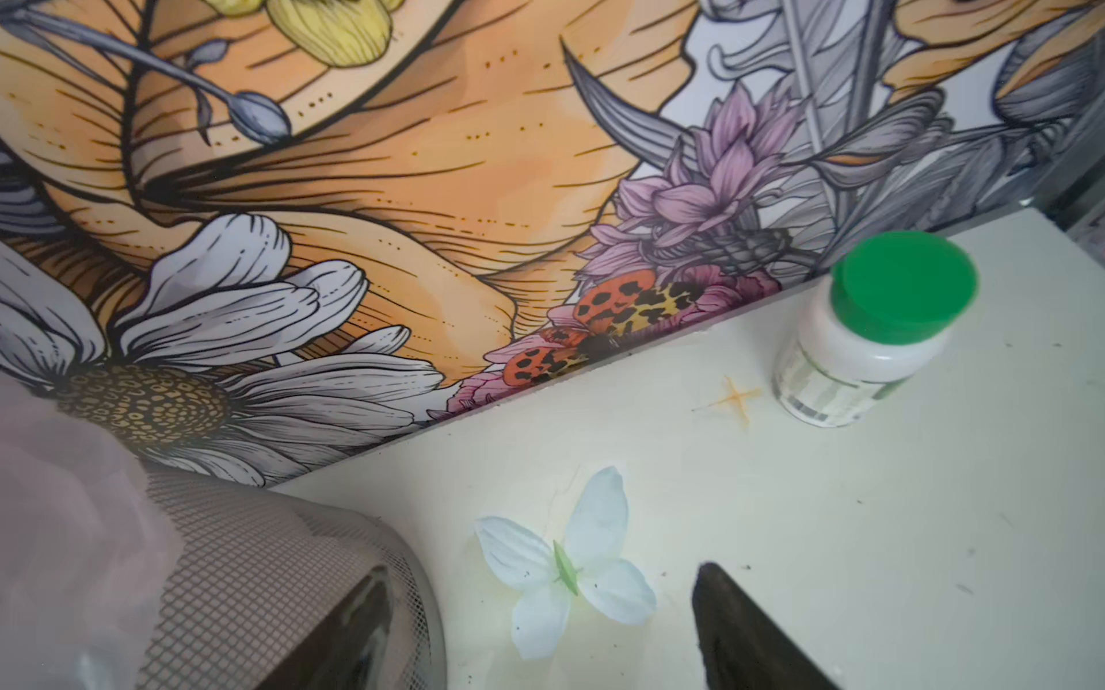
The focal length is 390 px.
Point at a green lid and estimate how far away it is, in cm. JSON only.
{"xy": [907, 279], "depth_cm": 14.6}
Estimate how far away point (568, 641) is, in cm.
22.4
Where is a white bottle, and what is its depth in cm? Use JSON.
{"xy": [880, 312], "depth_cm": 14.5}
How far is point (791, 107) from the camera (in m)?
0.168
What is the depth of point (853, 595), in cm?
19.2
